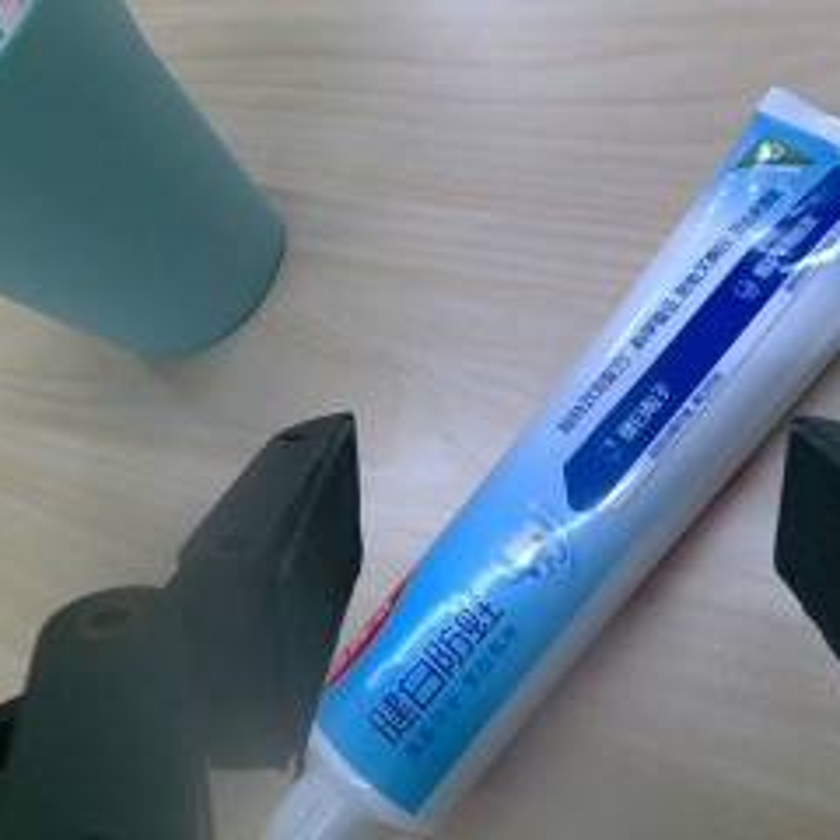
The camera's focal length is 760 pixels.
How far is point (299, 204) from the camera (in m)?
0.25
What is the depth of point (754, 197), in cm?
17.8
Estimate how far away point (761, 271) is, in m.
0.17
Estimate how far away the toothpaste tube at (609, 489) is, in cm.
16.0
